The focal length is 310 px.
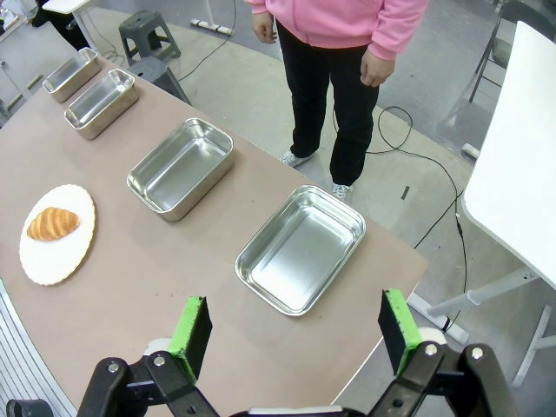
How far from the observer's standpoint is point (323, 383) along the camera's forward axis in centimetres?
40.9

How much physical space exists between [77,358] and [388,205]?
4.743 feet

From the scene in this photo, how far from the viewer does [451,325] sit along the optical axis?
1.179 meters

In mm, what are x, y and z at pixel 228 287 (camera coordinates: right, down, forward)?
(-78, 114, 481)

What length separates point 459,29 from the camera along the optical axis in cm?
220.4

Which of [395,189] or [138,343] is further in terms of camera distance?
[395,189]

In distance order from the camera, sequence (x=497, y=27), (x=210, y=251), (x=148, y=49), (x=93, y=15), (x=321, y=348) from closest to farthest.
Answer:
(x=321, y=348), (x=210, y=251), (x=497, y=27), (x=148, y=49), (x=93, y=15)

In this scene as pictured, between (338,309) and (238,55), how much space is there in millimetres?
2157

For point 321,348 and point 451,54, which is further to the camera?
point 451,54

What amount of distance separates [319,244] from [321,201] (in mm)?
70

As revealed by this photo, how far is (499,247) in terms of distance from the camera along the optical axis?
1362mm

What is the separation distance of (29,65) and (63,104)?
119.97 inches

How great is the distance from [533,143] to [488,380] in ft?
2.602

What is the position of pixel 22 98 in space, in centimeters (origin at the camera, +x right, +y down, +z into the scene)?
(-256.1, -115.7, 220.8)

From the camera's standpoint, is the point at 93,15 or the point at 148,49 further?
the point at 93,15

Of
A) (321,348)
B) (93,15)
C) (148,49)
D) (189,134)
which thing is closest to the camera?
(321,348)

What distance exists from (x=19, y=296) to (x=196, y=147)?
50.9 cm

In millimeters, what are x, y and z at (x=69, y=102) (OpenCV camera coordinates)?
(-600, -323, 720)

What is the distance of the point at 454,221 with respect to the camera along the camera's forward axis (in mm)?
1448

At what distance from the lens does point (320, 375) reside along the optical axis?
414 millimetres

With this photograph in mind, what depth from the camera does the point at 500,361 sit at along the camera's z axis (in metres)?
1.095

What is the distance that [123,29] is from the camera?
178.1cm

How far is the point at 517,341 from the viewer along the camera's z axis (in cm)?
112.3
